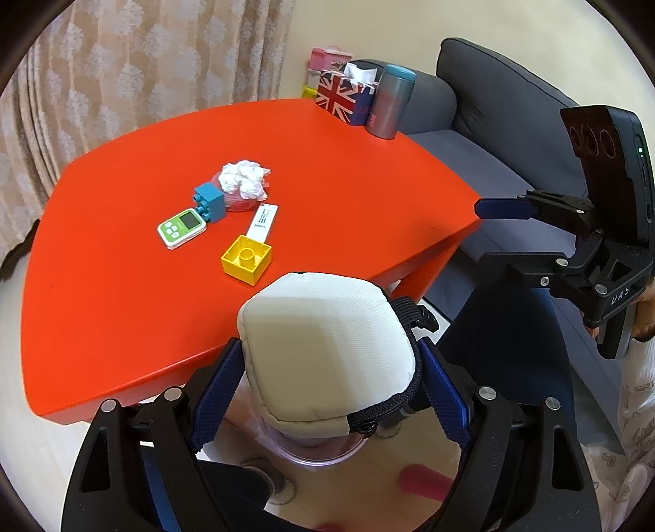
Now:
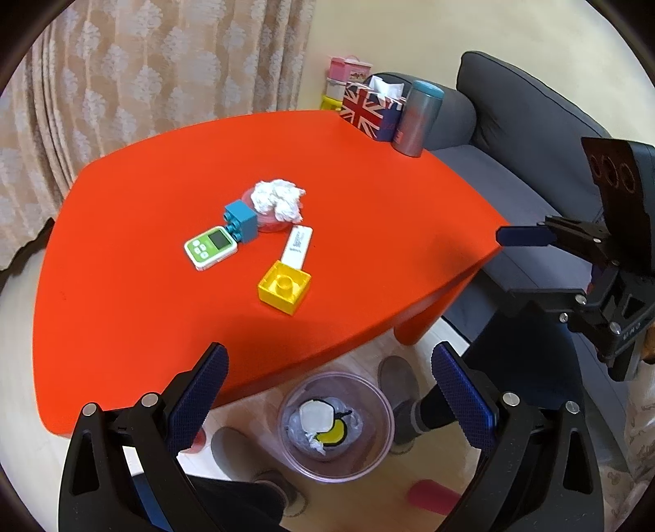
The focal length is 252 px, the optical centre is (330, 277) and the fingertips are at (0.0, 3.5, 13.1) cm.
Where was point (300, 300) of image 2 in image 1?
[262, 271]
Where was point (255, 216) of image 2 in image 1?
[222, 195]
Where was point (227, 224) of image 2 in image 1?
[197, 205]
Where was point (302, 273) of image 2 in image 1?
[263, 245]
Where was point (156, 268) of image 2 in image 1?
[132, 251]
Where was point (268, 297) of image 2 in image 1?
[231, 269]
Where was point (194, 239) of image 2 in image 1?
[166, 221]
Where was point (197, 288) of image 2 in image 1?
[168, 266]
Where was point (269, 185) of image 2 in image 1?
[235, 167]
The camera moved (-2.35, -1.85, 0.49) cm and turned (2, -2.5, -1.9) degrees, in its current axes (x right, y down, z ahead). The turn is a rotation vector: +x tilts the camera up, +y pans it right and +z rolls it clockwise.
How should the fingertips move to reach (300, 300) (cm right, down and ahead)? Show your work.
Match in image 1: (262, 271)
Lens distortion: small
Without the rotation = (262, 271) rotated by (-2, 2.5, 1.9) degrees = (274, 278)
Shift in x = 274 − 300 = -26 px
Pixels from centre = 274 − 330 = -56 px
Depth = (focal length × move right − pixels from centre × move ahead) ÷ shift = (252 × (-2.35) − (-56) × 0.49) ÷ (-26) = (-592.2 − (-27.44)) ÷ (-26) = -564.76 ÷ (-26) = 21.7 cm
Right of the camera = (x − centre x) × depth ÷ focal length = (300 − 330) × 21.7 ÷ 252 = -2.6 cm
Down from the camera = (y − centre y) × depth ÷ focal length = (300 − 277) × 21.7 ÷ 252 = 2.0 cm
Offset = (right, down, depth) − fingertips = (-2.6, 2.0, 21.7) − (0.0, 3.5, 13.1) = (-2.6, -1.5, 8.6) cm
Between the fingers? no
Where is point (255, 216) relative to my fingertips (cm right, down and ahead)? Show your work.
Match in image 1: (222, 195)
Lens distortion: too large to triangulate
Depth ≈ 22.8 cm
Right of the camera ≈ -7.2 cm
Down from the camera ≈ -5.9 cm
Offset = (right, down, depth) − fingertips = (-7.2, -5.9, 22.8) − (0.0, 3.5, 13.1) = (-7.2, -9.4, 9.7) cm
Between the fingers? no
